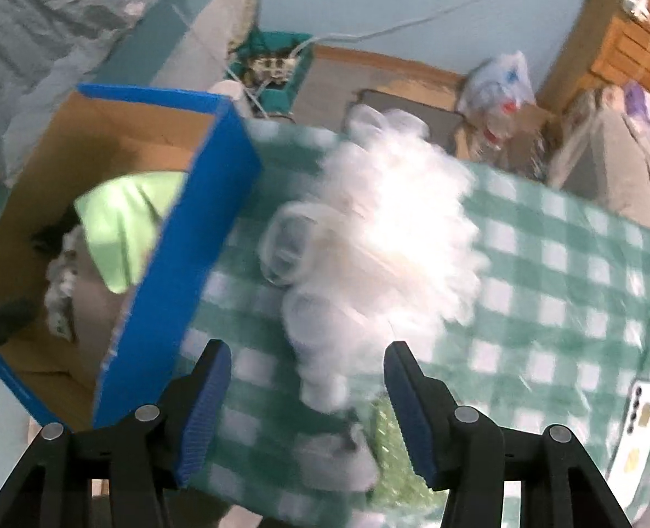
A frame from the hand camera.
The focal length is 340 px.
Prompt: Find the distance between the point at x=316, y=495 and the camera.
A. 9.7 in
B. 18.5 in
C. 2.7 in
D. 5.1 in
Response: A

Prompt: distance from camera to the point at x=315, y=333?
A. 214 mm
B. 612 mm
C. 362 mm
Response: A

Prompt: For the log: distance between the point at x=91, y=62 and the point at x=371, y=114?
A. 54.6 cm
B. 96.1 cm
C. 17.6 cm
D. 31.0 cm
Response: A

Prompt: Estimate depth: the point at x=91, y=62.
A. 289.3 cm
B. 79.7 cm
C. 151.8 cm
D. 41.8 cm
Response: D

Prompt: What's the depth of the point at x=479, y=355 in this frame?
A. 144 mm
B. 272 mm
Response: B

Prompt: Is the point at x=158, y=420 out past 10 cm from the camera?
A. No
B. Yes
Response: A

